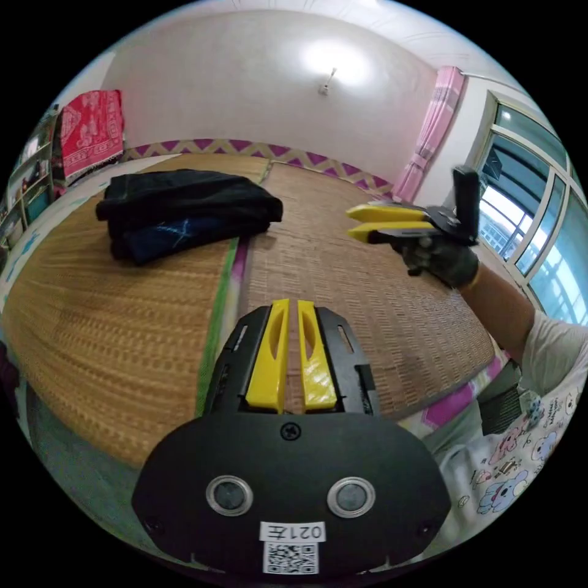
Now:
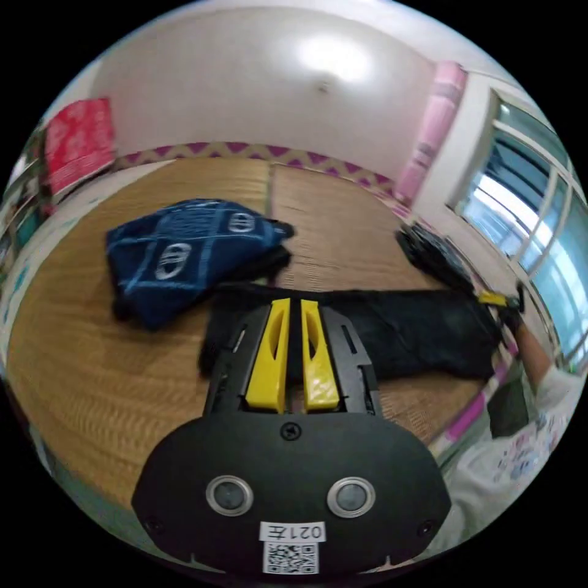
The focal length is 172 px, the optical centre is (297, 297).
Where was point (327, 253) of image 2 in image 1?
[304, 228]
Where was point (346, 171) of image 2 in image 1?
[345, 173]
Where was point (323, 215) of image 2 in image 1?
[309, 203]
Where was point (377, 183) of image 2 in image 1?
[375, 186]
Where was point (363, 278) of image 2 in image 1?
[335, 249]
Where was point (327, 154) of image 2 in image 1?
[326, 154]
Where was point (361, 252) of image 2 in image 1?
[339, 231]
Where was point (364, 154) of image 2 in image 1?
[363, 156]
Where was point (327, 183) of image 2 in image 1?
[323, 181]
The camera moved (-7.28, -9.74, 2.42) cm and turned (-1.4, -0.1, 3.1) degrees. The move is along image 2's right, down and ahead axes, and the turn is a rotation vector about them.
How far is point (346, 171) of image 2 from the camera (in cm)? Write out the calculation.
Match in image 1: (345, 173)
Lens distortion: too large to triangulate
Estimated depth ≈ 155.1 cm
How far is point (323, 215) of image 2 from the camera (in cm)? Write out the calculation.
Match in image 1: (309, 203)
Lens distortion: too large to triangulate
Estimated depth ≈ 63.8 cm
